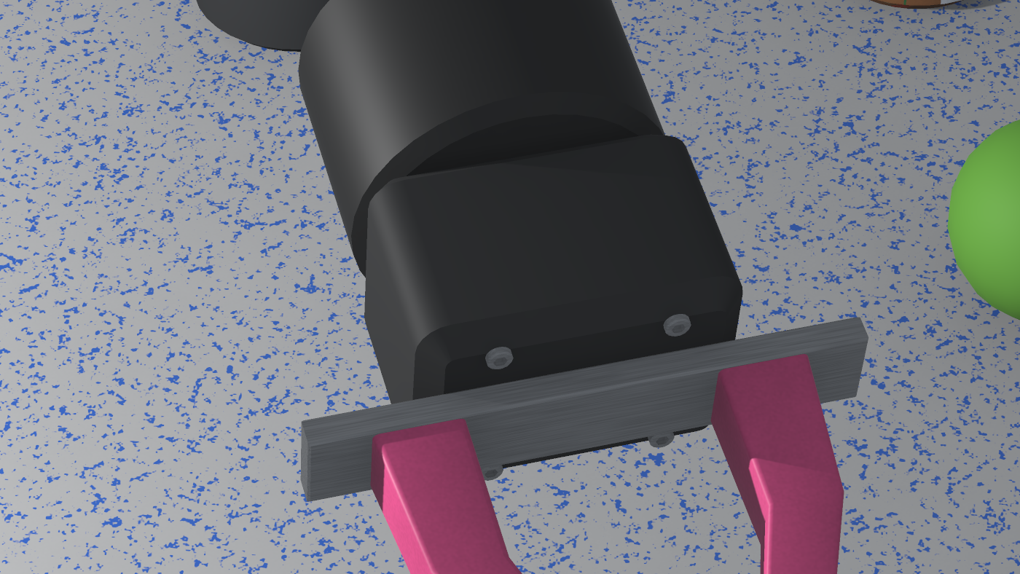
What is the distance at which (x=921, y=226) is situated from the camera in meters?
1.057

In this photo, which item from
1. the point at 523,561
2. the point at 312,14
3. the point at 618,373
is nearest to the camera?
the point at 618,373

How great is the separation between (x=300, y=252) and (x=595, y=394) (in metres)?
0.398

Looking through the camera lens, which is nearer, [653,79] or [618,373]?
[618,373]

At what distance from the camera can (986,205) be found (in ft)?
3.268

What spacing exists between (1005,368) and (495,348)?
38.6 centimetres

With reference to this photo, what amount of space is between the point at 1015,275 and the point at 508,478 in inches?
5.95

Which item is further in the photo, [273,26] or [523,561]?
[273,26]

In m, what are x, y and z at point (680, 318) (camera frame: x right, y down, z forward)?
(0.031, 0.006, 0.660)

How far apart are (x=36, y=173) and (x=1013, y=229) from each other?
0.295 m

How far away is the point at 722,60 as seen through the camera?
1116mm

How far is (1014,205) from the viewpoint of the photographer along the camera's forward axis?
0.991m

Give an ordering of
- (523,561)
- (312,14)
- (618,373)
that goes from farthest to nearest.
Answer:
(312,14)
(523,561)
(618,373)

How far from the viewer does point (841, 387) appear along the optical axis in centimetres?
68.3

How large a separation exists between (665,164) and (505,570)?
0.292 feet

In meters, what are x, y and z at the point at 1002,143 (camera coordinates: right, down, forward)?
(0.137, -0.040, 1.004)

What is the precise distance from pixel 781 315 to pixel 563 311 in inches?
14.92

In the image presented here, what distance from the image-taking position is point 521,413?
2.168ft

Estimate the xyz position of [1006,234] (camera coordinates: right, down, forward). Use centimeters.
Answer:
(13.7, -1.4, 99.2)

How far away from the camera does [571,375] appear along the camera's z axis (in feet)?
2.178

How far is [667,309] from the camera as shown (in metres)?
0.661

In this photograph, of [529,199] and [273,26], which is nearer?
[529,199]

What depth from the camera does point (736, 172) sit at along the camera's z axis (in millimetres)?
1076
